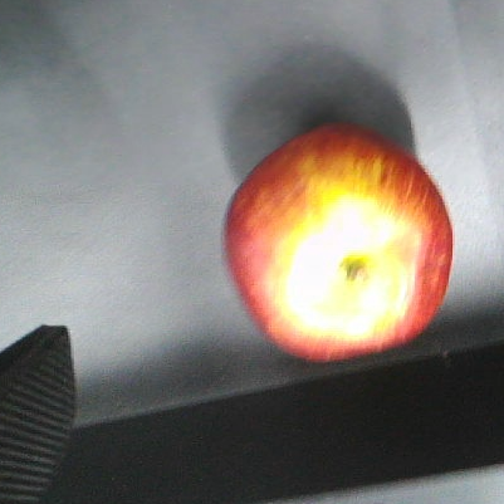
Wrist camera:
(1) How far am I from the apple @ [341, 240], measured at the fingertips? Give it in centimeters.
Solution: 5.9
